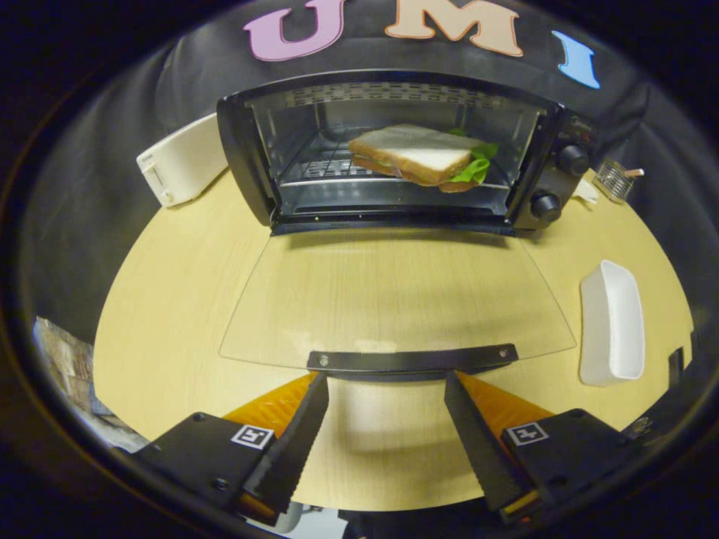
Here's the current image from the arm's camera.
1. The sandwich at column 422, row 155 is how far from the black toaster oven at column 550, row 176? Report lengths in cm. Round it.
The distance is about 13 cm.
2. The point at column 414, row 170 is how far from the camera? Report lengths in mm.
Depth: 182 mm.
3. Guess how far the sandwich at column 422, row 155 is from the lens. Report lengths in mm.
The depth is 183 mm.
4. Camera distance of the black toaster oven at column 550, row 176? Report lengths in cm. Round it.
Depth: 16 cm.
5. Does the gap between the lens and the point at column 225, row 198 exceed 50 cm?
No.
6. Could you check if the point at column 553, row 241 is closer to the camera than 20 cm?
No.
